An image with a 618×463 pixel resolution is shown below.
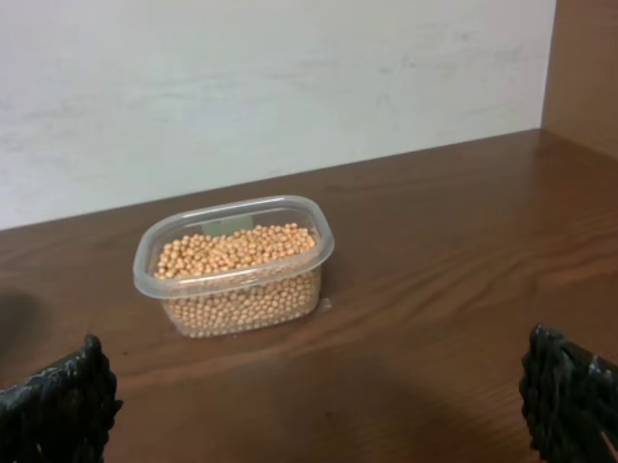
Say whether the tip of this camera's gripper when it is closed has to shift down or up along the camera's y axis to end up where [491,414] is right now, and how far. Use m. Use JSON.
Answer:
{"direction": "down", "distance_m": 0.081}

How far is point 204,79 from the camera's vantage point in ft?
1.765

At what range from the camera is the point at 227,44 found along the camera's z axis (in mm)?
526

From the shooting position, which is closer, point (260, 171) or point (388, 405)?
point (388, 405)

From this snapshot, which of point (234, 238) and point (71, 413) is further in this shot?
point (234, 238)

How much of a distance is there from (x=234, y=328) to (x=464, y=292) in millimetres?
197

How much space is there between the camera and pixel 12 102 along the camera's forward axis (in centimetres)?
49.6

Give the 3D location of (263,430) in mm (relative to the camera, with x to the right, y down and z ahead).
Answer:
(-30, 129, 270)

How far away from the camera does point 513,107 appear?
2.207 feet

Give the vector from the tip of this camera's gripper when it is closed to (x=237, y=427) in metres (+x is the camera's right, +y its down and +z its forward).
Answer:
(-0.047, 0.094, 0.179)

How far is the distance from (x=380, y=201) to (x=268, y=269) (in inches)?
10.12

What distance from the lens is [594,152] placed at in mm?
582

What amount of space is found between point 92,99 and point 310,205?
334 mm

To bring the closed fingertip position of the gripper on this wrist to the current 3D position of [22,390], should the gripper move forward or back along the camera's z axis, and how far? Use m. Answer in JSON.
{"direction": "back", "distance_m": 0.021}

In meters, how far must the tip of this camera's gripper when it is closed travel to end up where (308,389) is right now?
0.213

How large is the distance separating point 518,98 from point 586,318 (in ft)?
1.522

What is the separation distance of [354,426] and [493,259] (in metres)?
0.220

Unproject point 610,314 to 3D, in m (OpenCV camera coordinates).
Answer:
(0.233, 0.064, 0.320)

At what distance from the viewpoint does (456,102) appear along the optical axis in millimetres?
643

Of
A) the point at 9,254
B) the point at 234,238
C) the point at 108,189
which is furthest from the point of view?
the point at 108,189

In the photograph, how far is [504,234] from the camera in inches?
16.98

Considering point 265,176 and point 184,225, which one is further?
point 265,176

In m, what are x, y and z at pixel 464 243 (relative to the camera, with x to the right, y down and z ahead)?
(0.158, 0.012, 0.426)

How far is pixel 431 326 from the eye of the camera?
332mm

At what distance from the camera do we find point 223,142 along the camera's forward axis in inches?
22.91

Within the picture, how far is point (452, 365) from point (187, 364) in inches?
7.86

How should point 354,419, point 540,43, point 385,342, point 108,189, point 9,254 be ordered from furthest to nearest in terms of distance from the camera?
point 540,43 → point 108,189 → point 9,254 → point 385,342 → point 354,419
